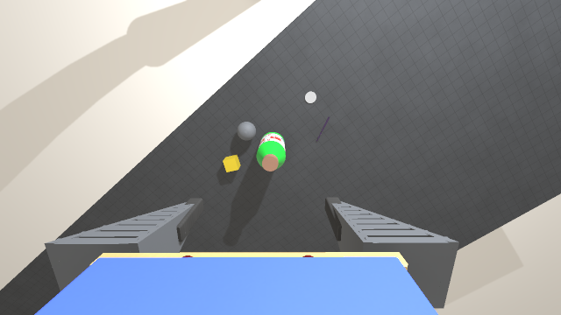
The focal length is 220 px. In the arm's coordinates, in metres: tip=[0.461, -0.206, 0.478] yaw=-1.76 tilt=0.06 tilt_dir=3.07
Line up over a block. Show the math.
Block: pixel (231, 163)
Going straight down, the gripper lands at: (276, 110)
Error right in the image ≈ -0.108 m
Error up in the image ≈ -0.117 m
Image right, in the arm's axes = (cos(yaw), sin(yaw)) = (cos(-1.76), sin(-1.76)) = (-0.188, -0.982)
Image up, in the arm's axes = (-sin(yaw), cos(yaw)) = (0.982, -0.188)
Move = error right · image right + error up · image up = -0.108 · (-0.188, -0.982) + (-0.117) · (0.982, -0.188) = (-0.095, 0.128) m
Target = tip + move = (0.461, -0.206) + (-0.095, 0.128) = (0.366, -0.078) m
Distance to move = √((-0.095)² + 0.128²) = 0.159 m
Lined up before the move (within 0.02 m)? 0.159 ≥ 0.02, so no
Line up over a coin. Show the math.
Coin: pixel (310, 97)
Going straight down, the gripper lands at: (276, 110)
Error right in the image ≈ 0.078 m
Error up in the image ≈ 0.029 m
Image right, in the arm's axes = (cos(yaw), sin(yaw)) = (cos(-1.76), sin(-1.76)) = (-0.188, -0.982)
Image up, in the arm's axes = (-sin(yaw), cos(yaw)) = (0.982, -0.188)
Move = error right · image right + error up · image up = 0.078 · (-0.188, -0.982) + 0.029 · (0.982, -0.188) = (0.014, -0.082) m
Target = tip + move = (0.461, -0.206) + (0.014, -0.082) = (0.475, -0.288) m
Distance to move = √(0.014² + (-0.082)²) = 0.083 m
Lined up before the move (within 0.02 m)? 0.083 ≥ 0.02, so no
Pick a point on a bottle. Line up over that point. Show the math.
Bottle: pixel (271, 151)
Going straight down, the gripper lands at: (276, 110)
Error right in the image ≈ -0.009 m
Error up in the image ≈ -0.063 m
Image right, in the arm's axes = (cos(yaw), sin(yaw)) = (cos(-1.76), sin(-1.76)) = (-0.188, -0.982)
Image up, in the arm's axes = (-sin(yaw), cos(yaw)) = (0.982, -0.188)
Move = error right · image right + error up · image up = -0.009 · (-0.188, -0.982) + (-0.063) · (0.982, -0.188) = (-0.060, 0.021) m
Target = tip + move = (0.461, -0.206) + (-0.060, 0.021) = (0.401, -0.185) m
Distance to move = √((-0.060)² + 0.021²) = 0.064 m
Lined up before the move (within 0.02 m)? 0.064 ≥ 0.02, so no
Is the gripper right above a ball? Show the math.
Ball: pixel (246, 130)
Going straight down, the gripper lands at: (276, 110)
Error right in the image ≈ -0.066 m
Error up in the image ≈ -0.038 m
Image right, in the arm's axes = (cos(yaw), sin(yaw)) = (cos(-1.76), sin(-1.76)) = (-0.188, -0.982)
Image up, in the arm's axes = (-sin(yaw), cos(yaw)) = (0.982, -0.188)
Move = error right · image right + error up · image up = -0.066 · (-0.188, -0.982) + (-0.038) · (0.982, -0.188) = (-0.025, 0.072) m
Target = tip + move = (0.461, -0.206) + (-0.025, 0.072) = (0.436, -0.134) m
Distance to move = √((-0.025)² + 0.072²) = 0.076 m
Lined up (within 0.02 m)? 0.076 ≥ 0.02, so no
